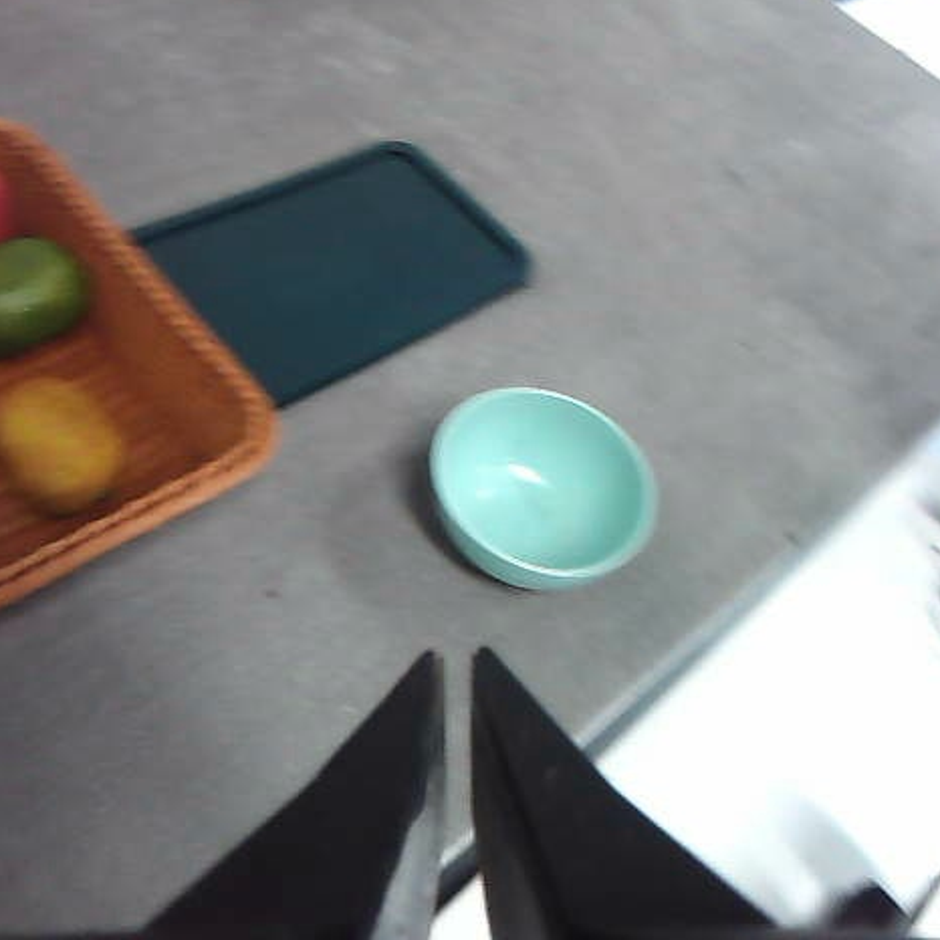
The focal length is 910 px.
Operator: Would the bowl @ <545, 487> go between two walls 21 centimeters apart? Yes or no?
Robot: Yes.
